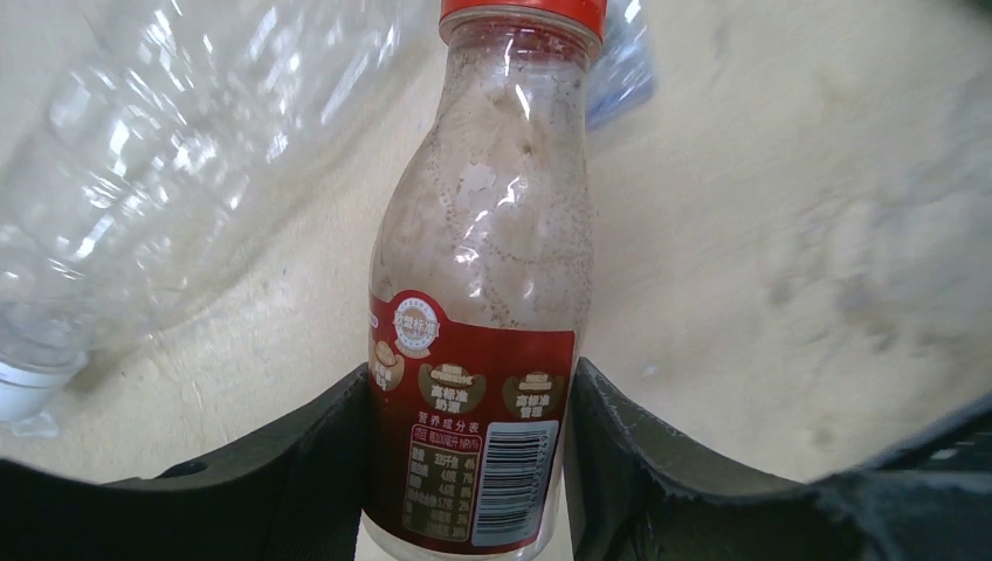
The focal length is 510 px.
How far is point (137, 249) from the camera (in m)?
0.197
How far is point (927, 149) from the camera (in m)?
0.271
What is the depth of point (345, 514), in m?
0.064
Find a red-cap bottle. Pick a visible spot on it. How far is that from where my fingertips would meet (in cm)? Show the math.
Where the fingertips would meet: pixel (477, 366), depth ≈ 14.8 cm
Red-cap bottle: pixel (480, 234), depth ≈ 10.6 cm
Forward = object depth − fingertip depth = 10.6 − 14.8 = -4.2 cm
Right of the fingertips ≈ 0.3 cm
Down from the fingertips ≈ -3.5 cm
Straight-line distance = √(forward² + right² + down²) = √((-4.2)² + 0.3² + (-3.5)²) = 5.5 cm
